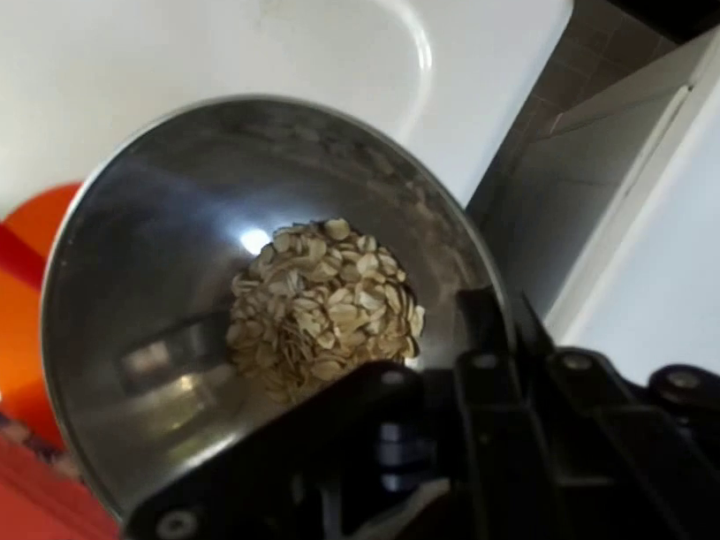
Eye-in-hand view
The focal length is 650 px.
Compute the depth of the spot at <674, 338> in camera coordinates. I need it in meters. A rough figure will do. Answer: Looks like 0.27 meters.
Compute the depth of the silver bowl at <155, 218> in camera coordinates. I need it in meters. A rough figure will do. Answer: Looks like 0.19 meters.
Compute the depth of the spot at <127, 53> in camera coordinates. I need it in meters. A rough figure will do. Answer: Looks like 0.29 meters.
Compute the depth of the spot at <168, 524> in camera coordinates. I need it in meters. A rough figure will do. Answer: Looks like 0.09 meters.
Compute the depth of the spot at <141, 464> in camera coordinates. I need it in meters. A rough figure will do. Answer: Looks like 0.20 meters.
